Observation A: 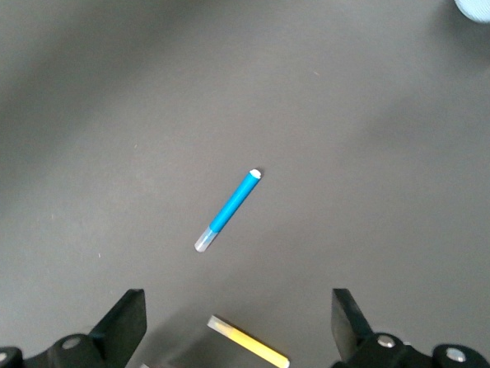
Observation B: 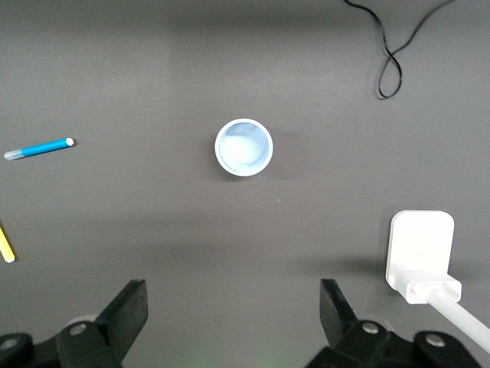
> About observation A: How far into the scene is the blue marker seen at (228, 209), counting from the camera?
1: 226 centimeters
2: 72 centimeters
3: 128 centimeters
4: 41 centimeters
4
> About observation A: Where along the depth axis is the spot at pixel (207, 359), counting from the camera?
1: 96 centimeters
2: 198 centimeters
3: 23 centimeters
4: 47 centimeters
4
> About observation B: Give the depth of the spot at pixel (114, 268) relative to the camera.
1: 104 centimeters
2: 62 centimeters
2
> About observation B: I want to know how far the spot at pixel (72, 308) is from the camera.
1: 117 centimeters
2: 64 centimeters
2
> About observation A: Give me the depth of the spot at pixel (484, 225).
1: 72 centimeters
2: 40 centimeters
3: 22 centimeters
2
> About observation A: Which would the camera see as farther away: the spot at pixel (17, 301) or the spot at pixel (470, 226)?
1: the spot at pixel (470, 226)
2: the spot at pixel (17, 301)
2
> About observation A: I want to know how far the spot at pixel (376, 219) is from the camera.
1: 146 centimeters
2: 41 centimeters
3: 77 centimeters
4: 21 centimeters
2
